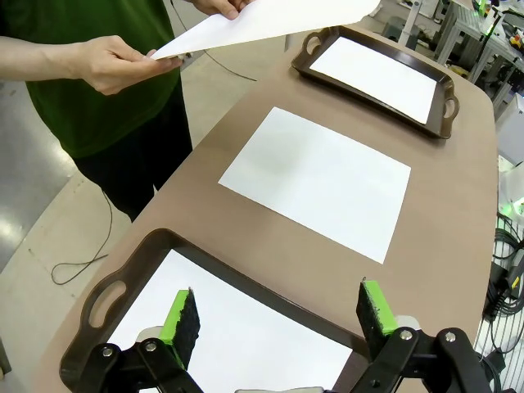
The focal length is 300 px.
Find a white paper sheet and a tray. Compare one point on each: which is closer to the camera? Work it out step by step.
White paper sheet: at (313, 175), depth: about 50.1 cm
Tray: at (437, 127), depth: about 57.8 cm
Depths: 50.1 < 57.8
Closer: white paper sheet
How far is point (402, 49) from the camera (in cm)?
69.8
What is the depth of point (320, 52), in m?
0.671
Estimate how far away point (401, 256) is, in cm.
43.8
